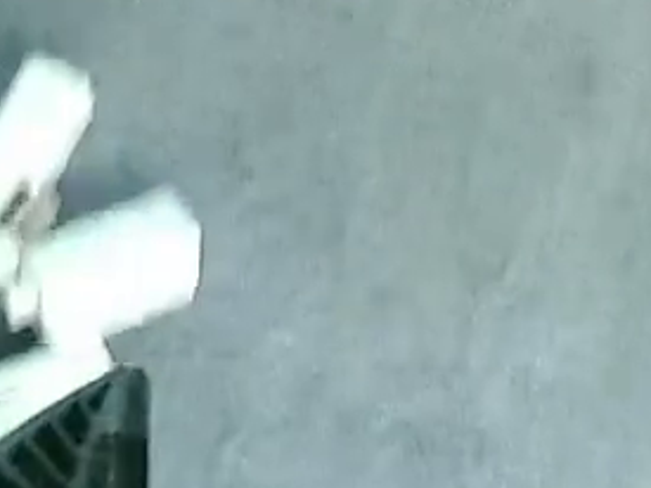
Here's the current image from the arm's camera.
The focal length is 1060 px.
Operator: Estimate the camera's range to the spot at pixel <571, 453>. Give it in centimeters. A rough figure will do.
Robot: 36 centimeters
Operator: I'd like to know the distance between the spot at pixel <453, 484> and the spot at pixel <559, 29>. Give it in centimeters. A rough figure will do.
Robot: 17 centimeters
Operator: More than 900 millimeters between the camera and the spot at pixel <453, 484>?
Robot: no
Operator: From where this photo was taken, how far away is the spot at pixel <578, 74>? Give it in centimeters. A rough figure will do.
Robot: 40 centimeters
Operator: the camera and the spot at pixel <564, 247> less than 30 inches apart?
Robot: yes
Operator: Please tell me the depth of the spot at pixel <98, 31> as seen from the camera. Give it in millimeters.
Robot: 344 millimeters
